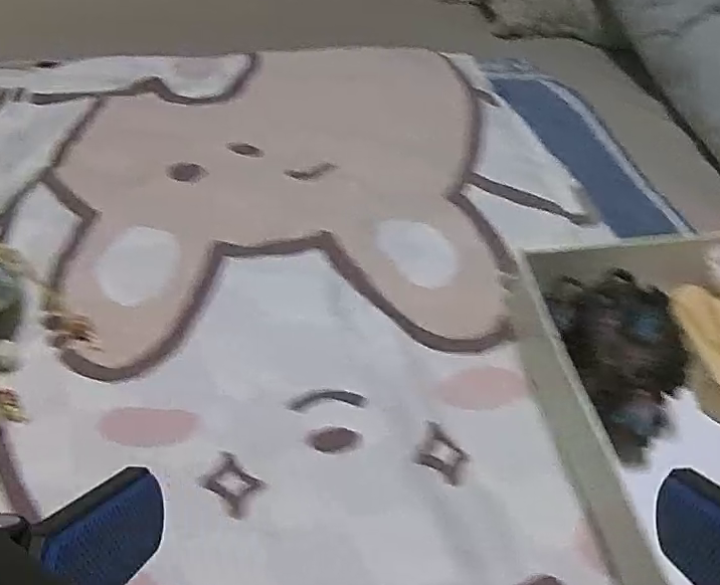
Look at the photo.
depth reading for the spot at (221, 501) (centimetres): 32.2
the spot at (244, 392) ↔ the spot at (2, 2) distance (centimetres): 62.7
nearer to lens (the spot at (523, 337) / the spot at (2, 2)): spot at (523, 337)
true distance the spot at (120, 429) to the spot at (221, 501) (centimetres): 6.4
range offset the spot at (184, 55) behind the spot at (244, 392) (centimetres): 28.4
